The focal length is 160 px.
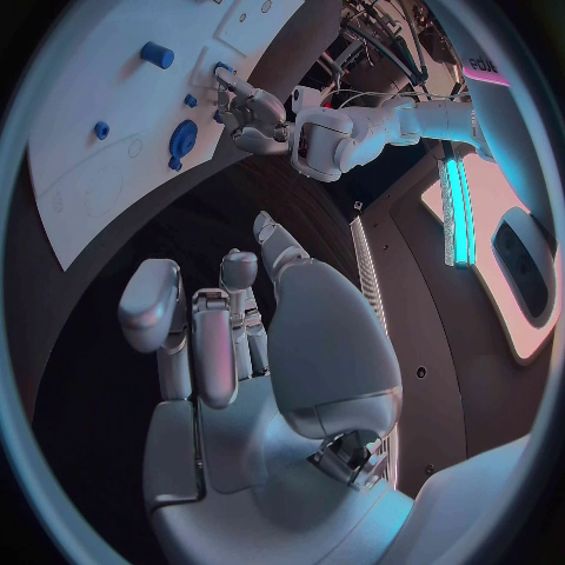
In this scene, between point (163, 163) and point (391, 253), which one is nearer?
point (163, 163)

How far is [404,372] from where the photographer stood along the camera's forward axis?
983 millimetres

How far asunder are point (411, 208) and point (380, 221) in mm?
546

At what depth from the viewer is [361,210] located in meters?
2.740

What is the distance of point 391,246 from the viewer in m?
1.778

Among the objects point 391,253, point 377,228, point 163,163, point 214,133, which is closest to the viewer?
point 163,163

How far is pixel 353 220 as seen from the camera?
2867mm

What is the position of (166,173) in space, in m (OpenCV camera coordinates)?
(-0.215, -0.168, 0.235)

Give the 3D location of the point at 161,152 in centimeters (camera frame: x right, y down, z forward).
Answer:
(-19.2, -17.2, 18.7)

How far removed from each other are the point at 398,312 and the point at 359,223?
5.894 feet

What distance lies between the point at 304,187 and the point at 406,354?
6.442 ft

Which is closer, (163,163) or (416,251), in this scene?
(163,163)

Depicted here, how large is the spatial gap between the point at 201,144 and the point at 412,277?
6.260ft

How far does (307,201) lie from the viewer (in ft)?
6.063

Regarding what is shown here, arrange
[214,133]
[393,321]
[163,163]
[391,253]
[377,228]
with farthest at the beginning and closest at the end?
[377,228]
[391,253]
[393,321]
[214,133]
[163,163]

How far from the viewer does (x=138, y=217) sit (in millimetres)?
239

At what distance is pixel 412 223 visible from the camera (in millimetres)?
1601

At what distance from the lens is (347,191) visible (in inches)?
104.98

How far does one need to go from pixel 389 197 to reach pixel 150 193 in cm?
320.7

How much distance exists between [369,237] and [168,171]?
8.795 ft

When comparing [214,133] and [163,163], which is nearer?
[163,163]

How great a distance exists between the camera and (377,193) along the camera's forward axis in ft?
8.298

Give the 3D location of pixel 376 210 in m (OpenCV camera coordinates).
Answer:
(1.768, -1.045, 2.440)
